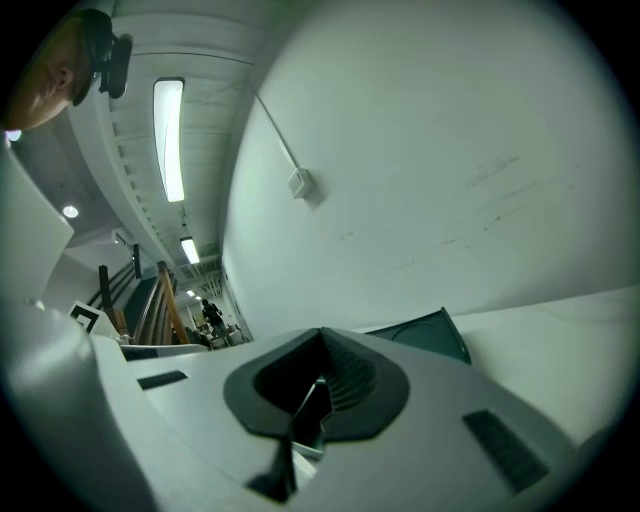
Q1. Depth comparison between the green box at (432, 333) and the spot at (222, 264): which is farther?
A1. the spot at (222, 264)

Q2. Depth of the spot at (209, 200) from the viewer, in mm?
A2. 1908 mm

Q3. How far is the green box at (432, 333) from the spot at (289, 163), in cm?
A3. 73.1 cm

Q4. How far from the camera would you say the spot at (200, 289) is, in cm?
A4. 394.8 cm

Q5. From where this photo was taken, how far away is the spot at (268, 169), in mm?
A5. 730 mm

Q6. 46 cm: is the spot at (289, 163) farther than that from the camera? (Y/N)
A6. Y

